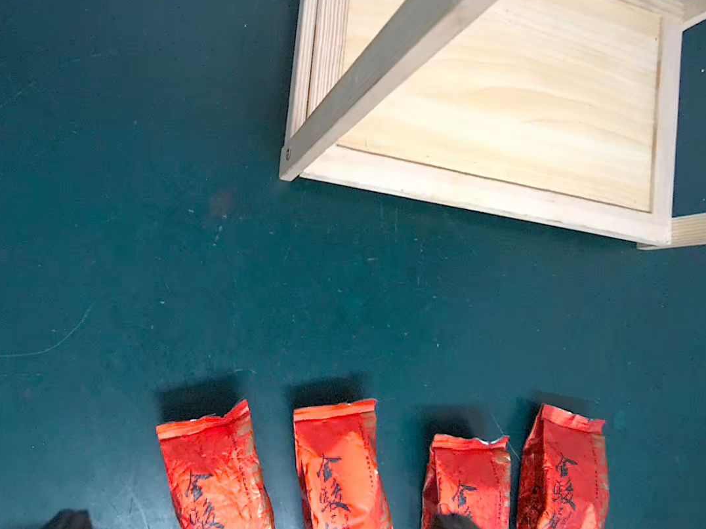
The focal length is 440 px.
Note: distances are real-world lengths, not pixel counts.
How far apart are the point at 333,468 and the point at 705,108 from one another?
1.402 feet

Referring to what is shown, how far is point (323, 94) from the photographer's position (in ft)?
0.910

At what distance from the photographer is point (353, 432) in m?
0.276

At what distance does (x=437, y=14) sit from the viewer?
136 millimetres

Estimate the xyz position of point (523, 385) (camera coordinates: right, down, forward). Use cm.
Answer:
(12.0, 8.5, 35.4)

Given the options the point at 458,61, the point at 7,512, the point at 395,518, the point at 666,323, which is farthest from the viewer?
the point at 666,323

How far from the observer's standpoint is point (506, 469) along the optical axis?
31.2 centimetres

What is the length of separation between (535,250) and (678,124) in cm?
17.7

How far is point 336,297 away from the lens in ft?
0.974

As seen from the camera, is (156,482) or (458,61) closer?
(156,482)

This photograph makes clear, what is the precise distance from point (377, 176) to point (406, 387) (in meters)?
0.135

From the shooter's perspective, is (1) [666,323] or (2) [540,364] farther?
(1) [666,323]

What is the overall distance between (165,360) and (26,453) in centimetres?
9.0

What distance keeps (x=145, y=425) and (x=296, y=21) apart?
0.858 ft

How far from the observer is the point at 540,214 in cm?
33.9

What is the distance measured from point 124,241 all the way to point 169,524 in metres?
0.161

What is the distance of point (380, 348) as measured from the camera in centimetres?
30.7

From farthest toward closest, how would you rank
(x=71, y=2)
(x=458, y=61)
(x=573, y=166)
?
(x=573, y=166)
(x=458, y=61)
(x=71, y=2)

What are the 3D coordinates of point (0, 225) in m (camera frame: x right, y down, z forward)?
(-0.197, -0.021, 0.215)

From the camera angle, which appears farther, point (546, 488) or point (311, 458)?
point (546, 488)

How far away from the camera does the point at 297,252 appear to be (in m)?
0.288

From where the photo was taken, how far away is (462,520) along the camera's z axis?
0.097 m

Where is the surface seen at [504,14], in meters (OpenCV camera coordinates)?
(0.099, -0.161, 0.343)
